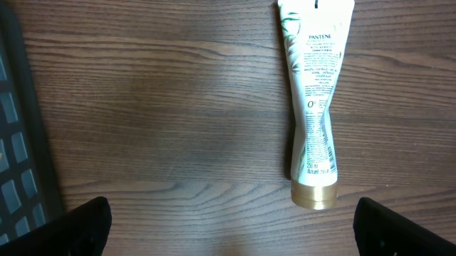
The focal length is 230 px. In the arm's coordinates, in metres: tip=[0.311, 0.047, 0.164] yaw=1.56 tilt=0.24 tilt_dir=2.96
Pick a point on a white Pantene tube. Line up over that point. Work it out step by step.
White Pantene tube: pixel (315, 20)
Spot straight below the gripper: (221, 125)
Offset right in the picture ≈ 0.090 m
Offset up in the picture ≈ 0.108 m
Picture right, in the arm's axes = (cos(yaw), sin(yaw)) = (cos(1.56), sin(1.56)) = (0.011, 1.000)
Picture up, in the arm's axes = (-sin(yaw), cos(yaw)) = (-1.000, 0.011)
Move = offset right × picture right + offset up × picture up = 0.090 × (0.011, 1.000) + 0.108 × (-1.000, 0.011) = (-0.107, 0.091) m
New position = tip + move = (0.311, 0.047) + (-0.107, 0.091) = (0.204, 0.138) m
Length of the move = √((-0.107)² + 0.091²) = 0.140 m
Lined up before moving (within 0.02 m)? 0.140 ≥ 0.02, so no
